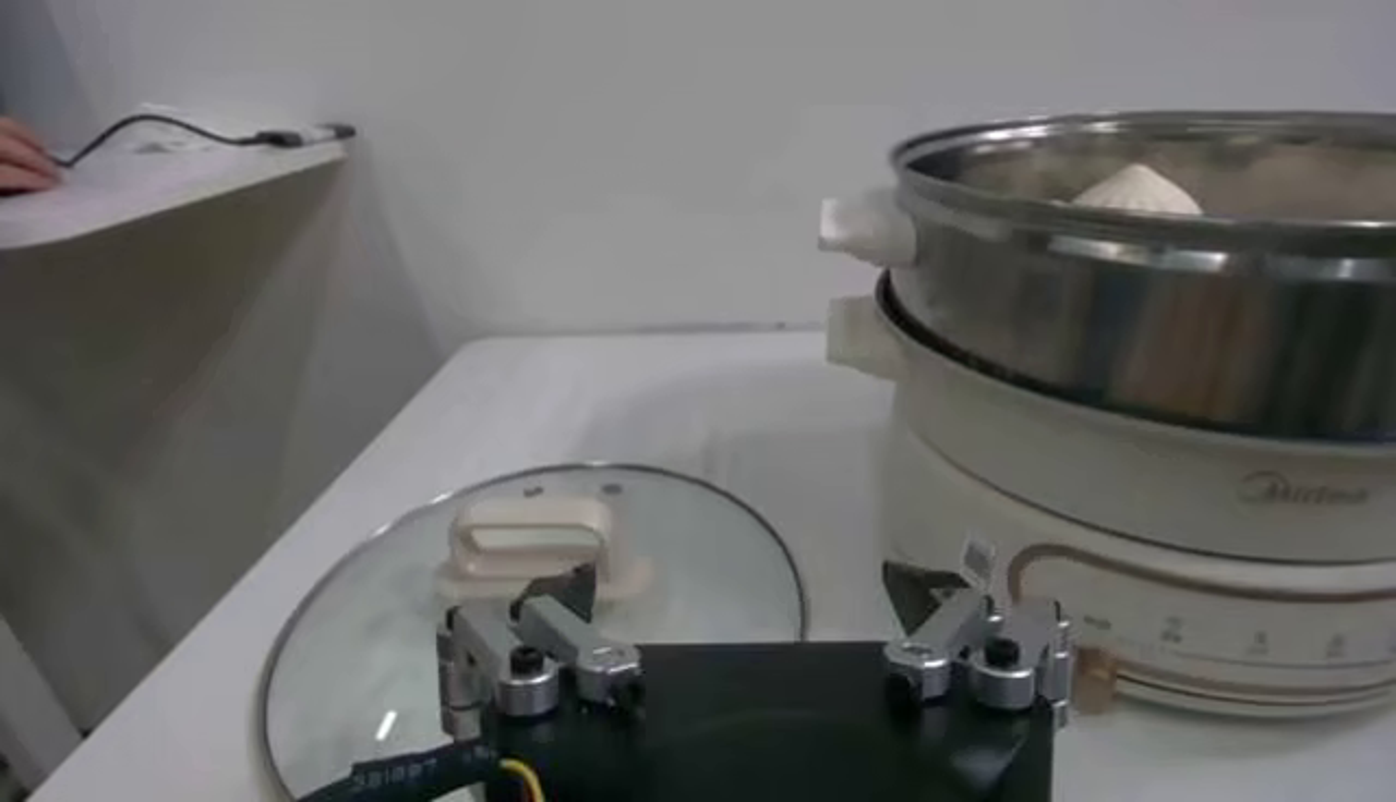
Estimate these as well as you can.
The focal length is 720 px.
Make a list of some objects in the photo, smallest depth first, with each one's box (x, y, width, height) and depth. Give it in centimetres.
metal steamer pot: [820, 113, 576, 327]; 22.4 cm
white electric cooker: [829, 294, 567, 423]; 27.5 cm
glass pot lid: [257, 464, 550, 334]; 36.5 cm
black cable: [50, 113, 306, 55]; 63.5 cm

